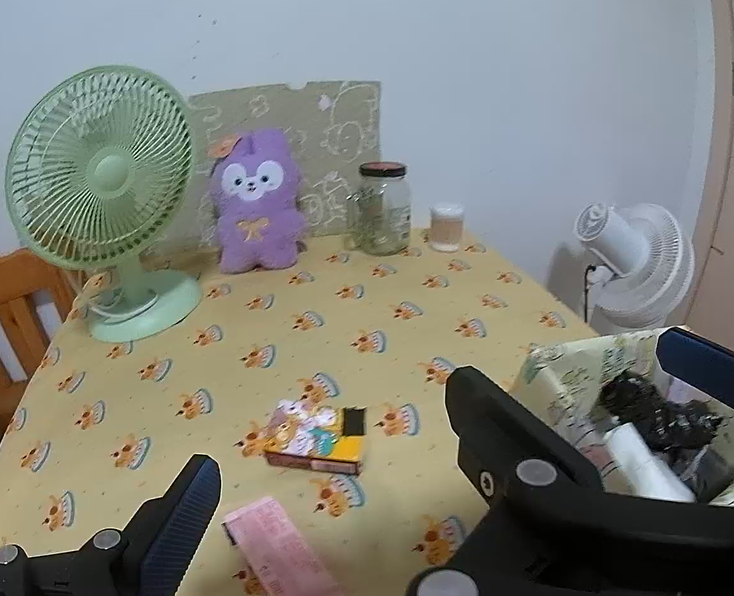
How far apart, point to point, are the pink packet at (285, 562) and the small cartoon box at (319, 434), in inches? 4
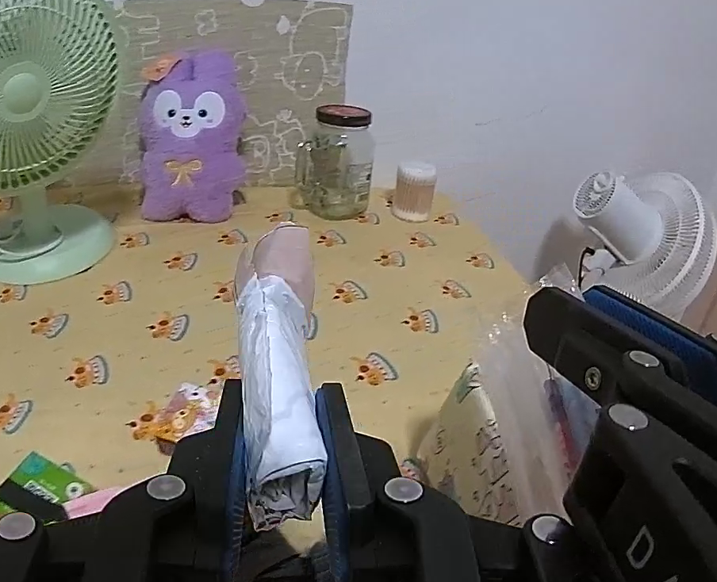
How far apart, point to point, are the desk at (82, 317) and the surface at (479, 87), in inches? 26
